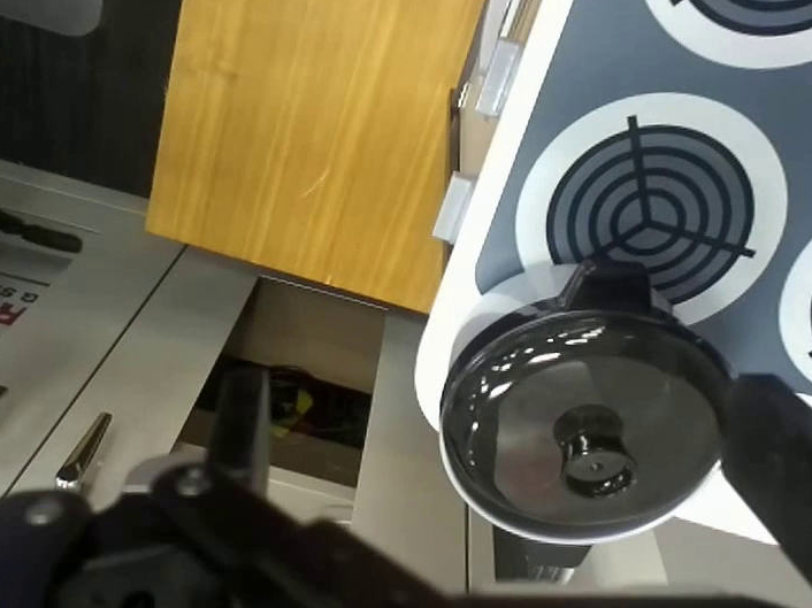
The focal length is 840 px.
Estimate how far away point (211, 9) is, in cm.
86.7
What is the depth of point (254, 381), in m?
0.148
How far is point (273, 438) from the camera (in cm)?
111.9
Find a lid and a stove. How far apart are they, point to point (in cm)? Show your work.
Lid: pixel (581, 403), depth ≈ 33.7 cm
Stove: pixel (790, 122), depth ≈ 35.6 cm
Difference across the image ≈ 14.9 cm
Depth difference = 35.6 − 33.7 = 1.9 cm
Distance = √(difference across the image² + depth difference²) = √(14.9² + 1.9²) = 15.0 cm
